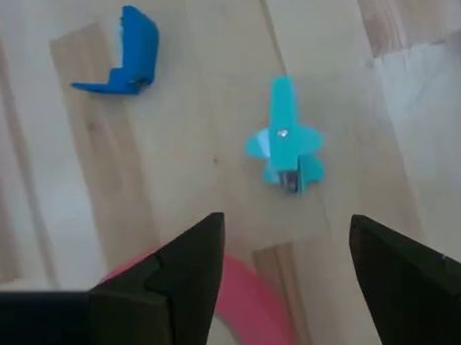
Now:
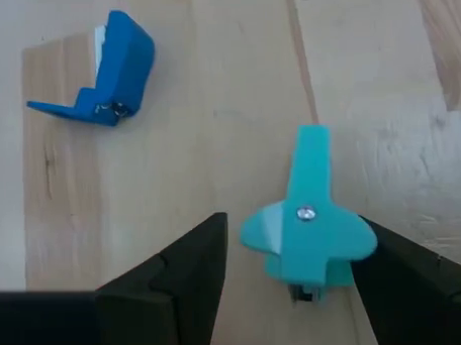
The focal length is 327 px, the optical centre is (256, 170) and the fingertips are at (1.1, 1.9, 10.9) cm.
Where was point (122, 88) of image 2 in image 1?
[143, 65]
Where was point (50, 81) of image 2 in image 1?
[79, 64]
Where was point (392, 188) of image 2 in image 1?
[340, 114]
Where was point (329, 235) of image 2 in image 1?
[298, 143]
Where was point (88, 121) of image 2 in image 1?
[118, 93]
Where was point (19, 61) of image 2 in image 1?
[49, 50]
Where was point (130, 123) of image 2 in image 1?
[149, 90]
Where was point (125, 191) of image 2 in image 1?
[154, 140]
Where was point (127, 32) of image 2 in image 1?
[139, 22]
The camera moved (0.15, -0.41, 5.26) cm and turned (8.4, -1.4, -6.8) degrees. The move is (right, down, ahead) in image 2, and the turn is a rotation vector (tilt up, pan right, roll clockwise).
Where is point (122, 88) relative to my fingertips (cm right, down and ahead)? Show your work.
Same point in image 1: (143, 65)
Lens distortion: small
With the camera's turn undone = (143, 65) rotated by (-8.4, 1.4, 6.8) degrees = (166, 105)
Shift in x = 166 - 122 = 44 px
Pixels from centre = 166 - 256 = -90 px
Depth = (focal length * move right - pixels from centre * move ahead) / shift = (327 * 0.15 - (-90) * 5.26) / 44 = (49.05 - (-473.4)) / 44 = 522.45 / 44 = 11.9 cm
Right of the camera = (x - centre x) * depth / focal length = (122 - 256) * 11.9 / 327 = -4.9 cm
Down from the camera = (y - centre y) * depth / focal length = (88 - 170) * 11.9 / 327 = -3.0 cm
Offset = (right, down, depth) - fingertips = (-4.9, -3.0, 11.9) - (1.1, 1.9, 10.9) = (-6.0, -4.9, 1.0) cm
Would closing now pinch that exact spot? no
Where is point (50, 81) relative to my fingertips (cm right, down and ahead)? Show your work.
Same point in image 1: (79, 64)
Lens distortion: small
With the camera's turn undone = (79, 64) rotated by (-8.4, 1.4, 6.8) degrees = (106, 97)
Shift in x = 106 - 50 = 56 px
Pixels from centre = 106 - 256 = -150 px
Depth = (focal length * move right - pixels from centre * move ahead) / shift = (327 * 0.15 - (-150) * 5.26) / 56 = (49.05 - (-789)) / 56 = 838.05 / 56 = 15.0 cm
Right of the camera ~ -9.6 cm
Down from the camera ~ -4.2 cm
Offset = (right, down, depth) - fingertips = (-9.6, -4.2, 15.0) - (1.1, 1.9, 10.9) = (-10.7, -6.1, 4.1) cm
Would closing now pinch that exact spot? no
